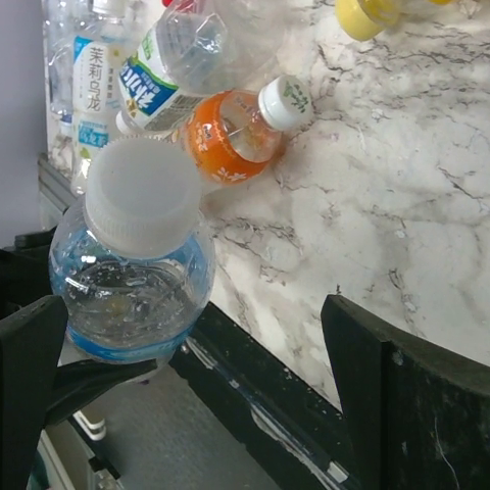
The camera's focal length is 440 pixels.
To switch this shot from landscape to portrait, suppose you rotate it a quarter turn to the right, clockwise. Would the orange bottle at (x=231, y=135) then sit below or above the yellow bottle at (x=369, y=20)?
above
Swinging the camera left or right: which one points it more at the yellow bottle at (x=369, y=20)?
right
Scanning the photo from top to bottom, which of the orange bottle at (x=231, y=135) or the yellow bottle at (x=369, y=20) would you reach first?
the yellow bottle
